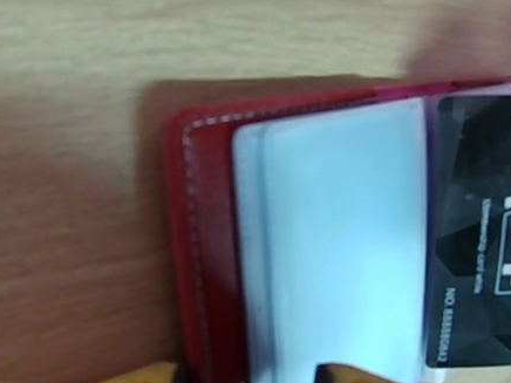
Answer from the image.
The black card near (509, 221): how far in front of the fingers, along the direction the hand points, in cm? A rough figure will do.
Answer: 4
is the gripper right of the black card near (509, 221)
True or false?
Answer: false
